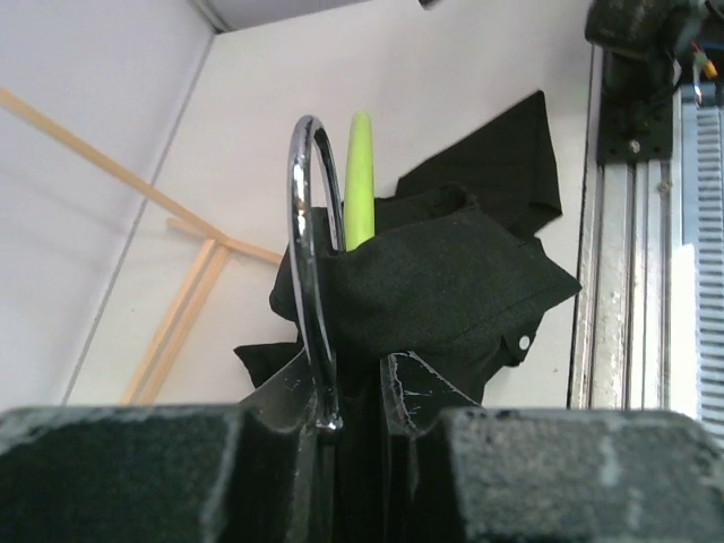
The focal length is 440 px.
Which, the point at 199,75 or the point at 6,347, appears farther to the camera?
the point at 199,75

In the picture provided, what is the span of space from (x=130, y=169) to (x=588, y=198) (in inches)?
29.60

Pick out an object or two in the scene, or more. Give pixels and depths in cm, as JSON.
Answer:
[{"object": "shirt", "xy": [453, 283], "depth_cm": 12.2}]

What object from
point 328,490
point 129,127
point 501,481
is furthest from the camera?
point 129,127

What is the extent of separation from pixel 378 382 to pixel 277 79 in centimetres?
77.3

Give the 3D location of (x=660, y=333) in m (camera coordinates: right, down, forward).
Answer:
(0.274, 0.057, 0.405)

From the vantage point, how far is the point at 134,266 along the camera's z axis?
2.439 feet

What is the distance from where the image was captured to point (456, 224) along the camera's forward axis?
137mm

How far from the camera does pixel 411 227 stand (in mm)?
125

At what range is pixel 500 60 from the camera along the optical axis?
0.593m

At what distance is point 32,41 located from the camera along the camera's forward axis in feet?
2.110

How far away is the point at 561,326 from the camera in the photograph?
1.445ft

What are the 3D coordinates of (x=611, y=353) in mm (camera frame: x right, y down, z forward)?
(234, 77, 415)

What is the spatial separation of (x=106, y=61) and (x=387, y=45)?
47.9 cm

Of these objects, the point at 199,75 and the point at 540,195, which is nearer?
the point at 540,195

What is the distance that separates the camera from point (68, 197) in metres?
0.704

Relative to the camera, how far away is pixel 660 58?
0.408 meters

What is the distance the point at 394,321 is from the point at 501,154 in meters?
0.474
